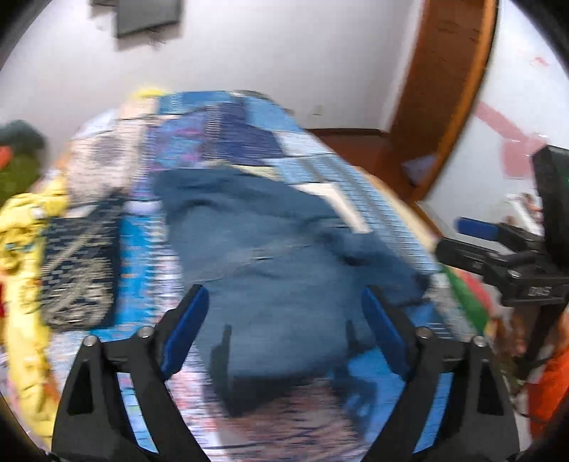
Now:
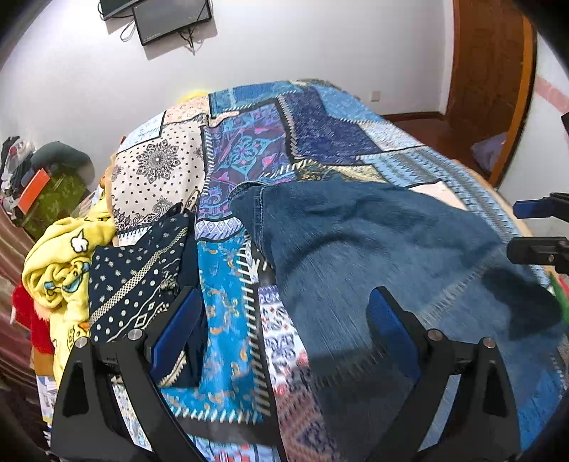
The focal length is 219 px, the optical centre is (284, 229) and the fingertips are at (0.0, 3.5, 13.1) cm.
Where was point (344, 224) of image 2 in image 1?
[206, 195]
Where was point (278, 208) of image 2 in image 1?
[172, 185]
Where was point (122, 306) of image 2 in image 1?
[65, 265]
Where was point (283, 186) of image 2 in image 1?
[179, 171]
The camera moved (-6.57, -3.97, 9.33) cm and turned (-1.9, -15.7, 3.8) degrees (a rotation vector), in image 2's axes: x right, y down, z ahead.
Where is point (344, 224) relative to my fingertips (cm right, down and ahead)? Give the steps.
Match in image 1: (206, 195)
Lens distortion: too large to triangulate
Depth by eye ≈ 15.6 cm
Right of the camera = (x − centre x) × depth ÷ focal length = (344 − 284) × 15.6 ÷ 219 = 4.3 cm
Down from the camera = (y − centre y) × depth ÷ focal length = (224 − 229) × 15.6 ÷ 219 = -0.4 cm
Offset = (right, down, depth) − fingertips = (4.3, -0.4, 15.6) − (0.0, 3.5, 13.1) = (4.3, -3.9, 2.5) cm
Between the fingers? no
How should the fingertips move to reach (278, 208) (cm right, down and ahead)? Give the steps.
Match in image 1: (172, 185)
Lens distortion: too large to triangulate
Depth by eye ≈ 17.3 cm
Right of the camera = (x − centre x) × depth ÷ focal length = (278 − 284) × 17.3 ÷ 219 = -0.5 cm
Down from the camera = (y − centre y) × depth ÷ focal length = (208 − 229) × 17.3 ÷ 219 = -1.7 cm
Offset = (right, down, depth) − fingertips = (-0.5, -1.7, 17.3) − (0.0, 3.5, 13.1) = (-0.5, -5.2, 4.2) cm
Between the fingers? no
